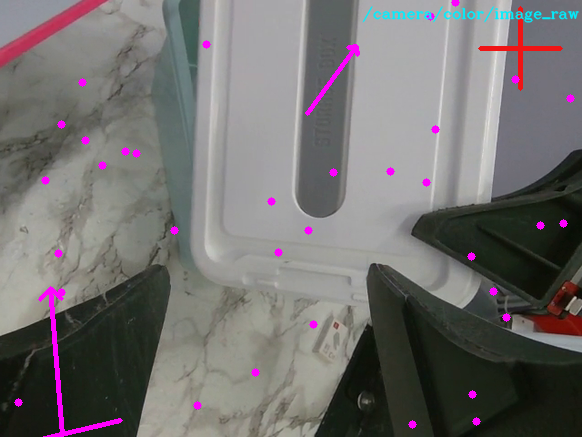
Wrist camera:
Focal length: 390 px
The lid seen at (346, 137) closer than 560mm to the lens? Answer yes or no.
Yes

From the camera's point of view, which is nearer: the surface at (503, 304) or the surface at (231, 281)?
The surface at (231, 281)

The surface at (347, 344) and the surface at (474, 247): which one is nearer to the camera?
The surface at (474, 247)

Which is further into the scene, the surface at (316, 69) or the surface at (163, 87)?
The surface at (163, 87)

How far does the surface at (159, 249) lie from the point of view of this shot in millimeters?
452mm

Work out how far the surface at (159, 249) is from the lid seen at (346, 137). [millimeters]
279mm

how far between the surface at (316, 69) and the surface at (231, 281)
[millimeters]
167mm

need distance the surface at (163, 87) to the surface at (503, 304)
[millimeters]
773mm

